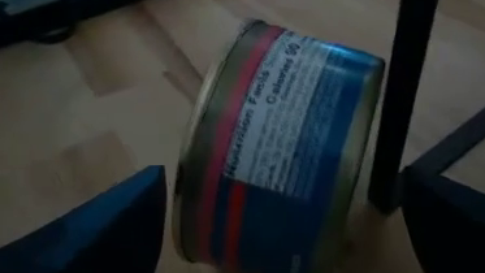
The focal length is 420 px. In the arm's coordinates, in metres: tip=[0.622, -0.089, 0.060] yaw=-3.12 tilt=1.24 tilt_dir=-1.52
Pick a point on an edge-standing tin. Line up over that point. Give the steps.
Edge-standing tin: pixel (284, 112)
Spot straight below the gripper: (284, 181)
Offset right in the picture ≈ 0.001 m
Offset up in the picture ≈ 0.012 m
Picture right, in the arm's axes = (cos(yaw), sin(yaw)) = (cos(-3.12), sin(-3.12)) = (-1.000, -0.022)
Picture up, in the arm's axes = (-sin(yaw), cos(yaw)) = (0.022, -1.000)
Move = offset right × picture right + offset up × picture up = 0.001 × (-1.000, -0.022) + 0.012 × (0.022, -1.000) = (-0.001, -0.012) m
New position = tip + move = (0.622, -0.089) + (-0.001, -0.012) = (0.621, -0.101) m
Distance to move = √((-0.001)² + (-0.012)²) = 0.012 m
Lined up to begin with (within 0.02 m)? 0.012 < 0.02, so yes
